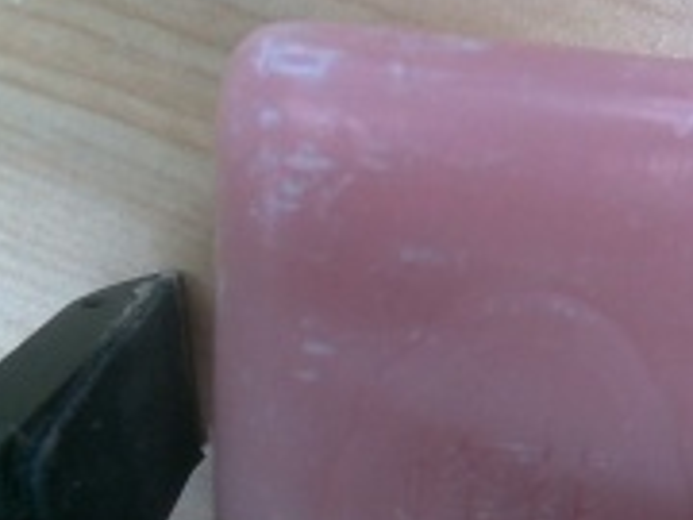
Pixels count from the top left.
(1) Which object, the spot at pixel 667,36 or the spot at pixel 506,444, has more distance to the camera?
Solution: The spot at pixel 667,36 lies farther out.
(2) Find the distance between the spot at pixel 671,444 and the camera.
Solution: 5.8cm.
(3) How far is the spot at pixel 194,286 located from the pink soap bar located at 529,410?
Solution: Looks like 4.9cm.
